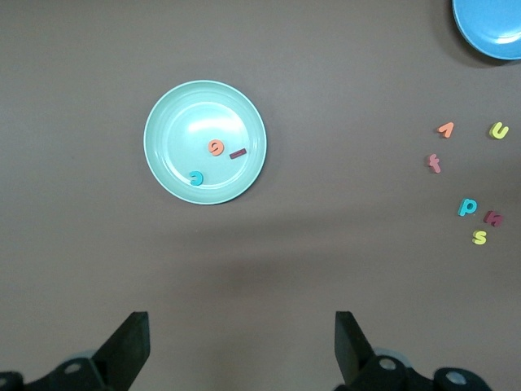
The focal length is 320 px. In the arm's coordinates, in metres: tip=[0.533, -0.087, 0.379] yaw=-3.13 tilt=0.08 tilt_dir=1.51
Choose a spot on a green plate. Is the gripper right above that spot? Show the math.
Green plate: at (178, 122)
Where the gripper would land: (258, 197)
Gap right in the image ~ -0.130 m
Gap up in the image ~ 0.128 m
Image right, in the arm's axes = (cos(yaw), sin(yaw)) = (cos(-3.13), sin(-3.13)) = (-1.000, -0.012)
Image up, in the arm's axes = (-sin(yaw), cos(yaw)) = (0.012, -1.000)
Move = gap right * image right + gap up * image up = -0.130 * (-1.000, -0.012) + 0.128 * (0.012, -1.000) = (0.132, -0.126) m
Target = tip + move = (0.533, -0.087) + (0.132, -0.126) = (0.665, -0.213) m
Length of the move = sqrt(0.132**2 + (-0.126)**2) = 0.182 m
Lined up (within 0.02 m)? 0.182 >= 0.02, so no
